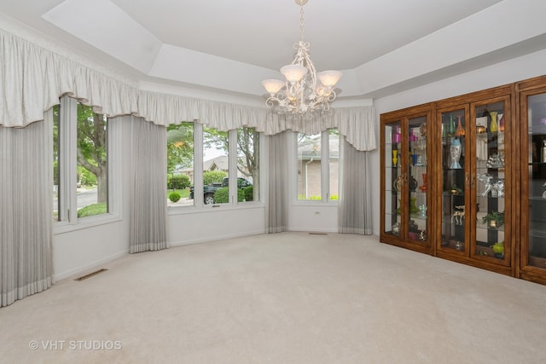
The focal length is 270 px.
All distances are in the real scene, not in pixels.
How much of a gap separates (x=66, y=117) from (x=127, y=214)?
1525mm

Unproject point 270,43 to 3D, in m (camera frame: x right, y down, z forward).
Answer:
(-0.04, -1.86, 3.61)

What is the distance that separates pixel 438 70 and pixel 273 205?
135 inches

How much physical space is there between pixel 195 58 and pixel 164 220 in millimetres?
2511

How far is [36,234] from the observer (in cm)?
273

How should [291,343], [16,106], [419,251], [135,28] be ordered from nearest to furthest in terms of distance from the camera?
[291,343] → [16,106] → [135,28] → [419,251]

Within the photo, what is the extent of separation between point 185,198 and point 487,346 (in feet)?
13.9

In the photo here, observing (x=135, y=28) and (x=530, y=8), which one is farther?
(x=135, y=28)

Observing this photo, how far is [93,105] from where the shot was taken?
10.8 ft

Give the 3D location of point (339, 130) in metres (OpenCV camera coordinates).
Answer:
(1.28, -0.98, 5.18)

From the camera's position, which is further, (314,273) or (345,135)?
(345,135)

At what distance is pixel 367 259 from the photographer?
3.71 metres

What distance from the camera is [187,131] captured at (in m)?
4.71

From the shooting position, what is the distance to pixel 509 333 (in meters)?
1.98

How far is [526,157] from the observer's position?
2939 millimetres

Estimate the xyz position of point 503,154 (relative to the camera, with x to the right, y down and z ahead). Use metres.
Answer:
(2.69, -0.32, 3.15)

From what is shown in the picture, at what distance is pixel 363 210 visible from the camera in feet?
17.0

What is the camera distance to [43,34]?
2750 millimetres

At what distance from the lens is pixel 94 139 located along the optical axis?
12.1 ft

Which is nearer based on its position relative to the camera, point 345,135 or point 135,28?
point 135,28

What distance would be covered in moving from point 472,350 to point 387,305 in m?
0.68

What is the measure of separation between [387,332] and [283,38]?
133 inches

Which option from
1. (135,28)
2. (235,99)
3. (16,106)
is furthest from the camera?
(235,99)
